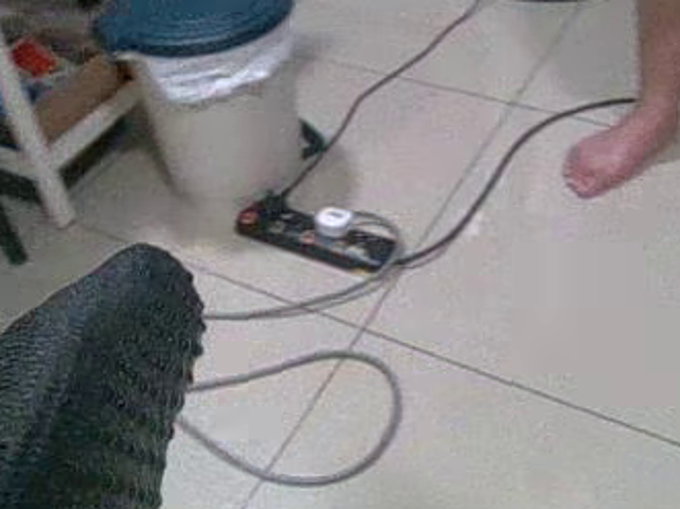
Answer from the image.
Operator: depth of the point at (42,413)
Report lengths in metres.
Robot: 0.07
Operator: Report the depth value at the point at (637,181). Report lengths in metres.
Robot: 1.26
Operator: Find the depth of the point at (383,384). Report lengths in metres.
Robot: 1.04
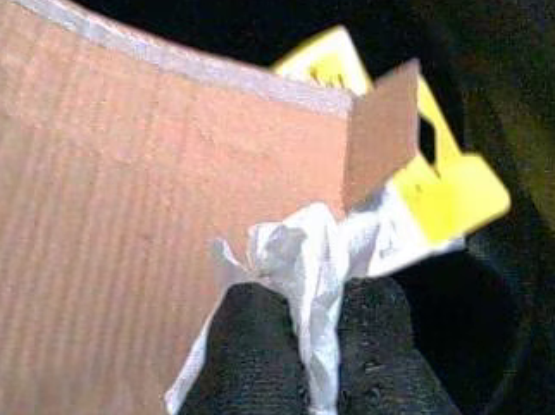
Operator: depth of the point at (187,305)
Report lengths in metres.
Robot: 0.20
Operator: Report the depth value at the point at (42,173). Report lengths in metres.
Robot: 0.20
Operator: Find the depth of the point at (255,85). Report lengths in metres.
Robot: 0.25
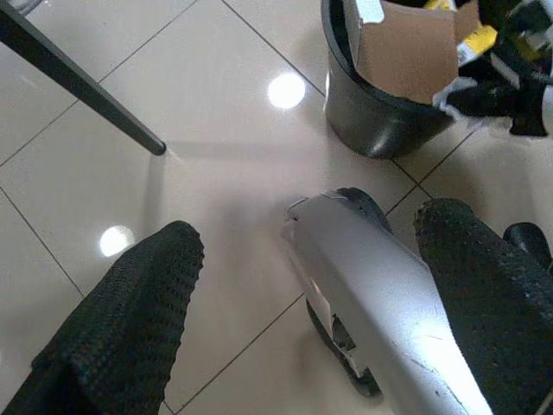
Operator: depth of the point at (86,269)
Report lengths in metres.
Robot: 0.63
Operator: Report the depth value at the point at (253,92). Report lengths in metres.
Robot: 0.66
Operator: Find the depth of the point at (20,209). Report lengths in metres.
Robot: 0.65
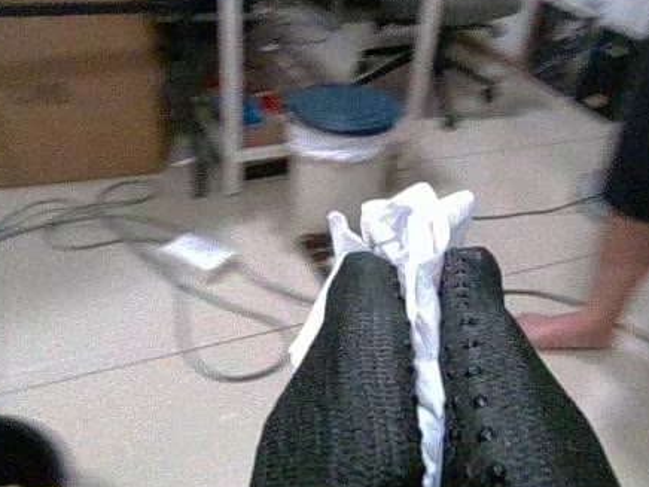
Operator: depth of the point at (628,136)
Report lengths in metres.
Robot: 0.92
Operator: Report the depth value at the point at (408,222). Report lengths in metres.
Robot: 0.09
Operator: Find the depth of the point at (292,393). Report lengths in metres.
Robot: 0.07
